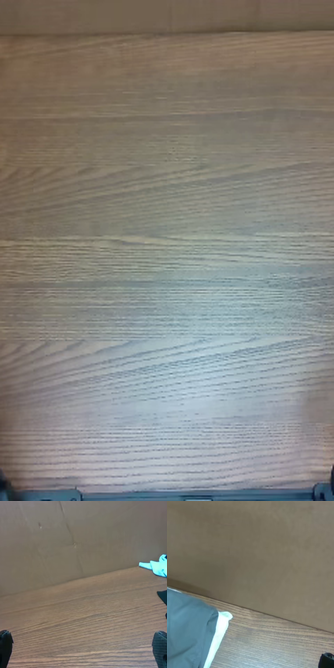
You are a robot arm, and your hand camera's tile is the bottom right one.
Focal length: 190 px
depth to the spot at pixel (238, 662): 392 millimeters
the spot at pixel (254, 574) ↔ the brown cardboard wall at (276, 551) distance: 68 millimeters
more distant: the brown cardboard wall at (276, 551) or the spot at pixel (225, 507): the brown cardboard wall at (276, 551)
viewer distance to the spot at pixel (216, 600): 451 millimeters
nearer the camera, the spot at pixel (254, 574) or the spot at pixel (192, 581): the spot at pixel (254, 574)
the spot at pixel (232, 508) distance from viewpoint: 231 millimeters
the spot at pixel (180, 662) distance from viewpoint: 266 millimeters
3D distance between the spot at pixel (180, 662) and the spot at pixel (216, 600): 201 millimeters
